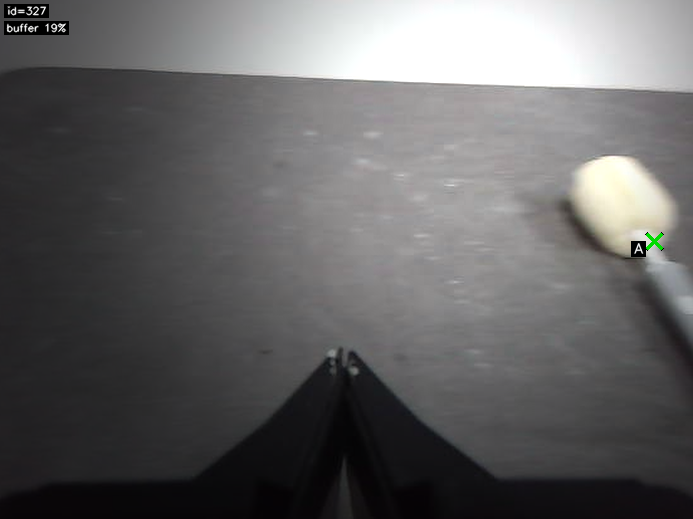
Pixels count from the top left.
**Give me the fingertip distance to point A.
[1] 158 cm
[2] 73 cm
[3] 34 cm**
3

